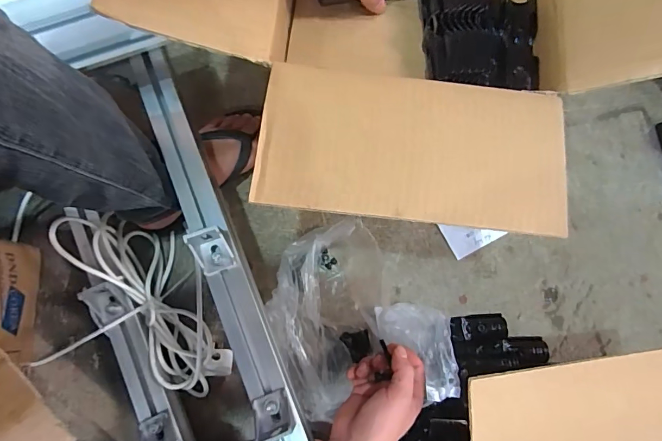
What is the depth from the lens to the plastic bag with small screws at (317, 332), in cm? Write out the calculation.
Opposite edges: (343, 219), (322, 423)
Physical size across the view ≈ 27.8 cm
Size in pixels = √((343 − 322)² + (423 − 219)²) = 205 px
Focal length ≈ 400 px
Distance from the camera = focal length × physical size / size in pixels = 400 × 27.8 / 205 = 54.2 cm
